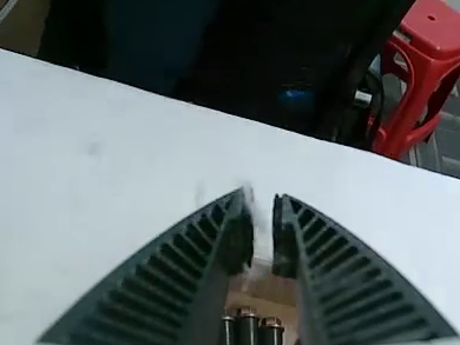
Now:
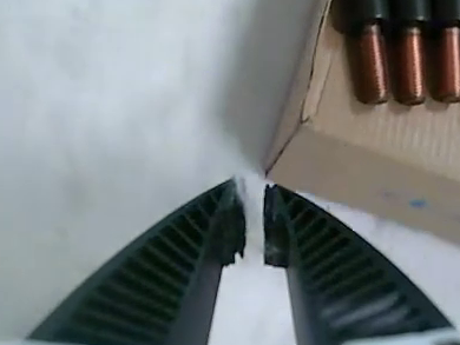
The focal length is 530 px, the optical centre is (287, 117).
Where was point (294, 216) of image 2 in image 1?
on the gripper
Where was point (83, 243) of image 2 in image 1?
out of view
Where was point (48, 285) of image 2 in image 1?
out of view
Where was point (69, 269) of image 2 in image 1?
out of view
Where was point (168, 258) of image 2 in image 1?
on the gripper
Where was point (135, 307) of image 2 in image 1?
on the gripper
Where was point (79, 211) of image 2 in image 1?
out of view
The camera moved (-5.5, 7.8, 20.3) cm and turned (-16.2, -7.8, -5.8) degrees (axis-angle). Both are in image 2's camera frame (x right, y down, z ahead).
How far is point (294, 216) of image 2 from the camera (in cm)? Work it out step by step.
Match in image 1: it moves with the camera, so can't triangulate
Estimated depth: about 12.4 cm
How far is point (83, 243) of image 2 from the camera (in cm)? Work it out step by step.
Match in image 1: out of view, so can't triangulate
Estimated depth: about 17.8 cm
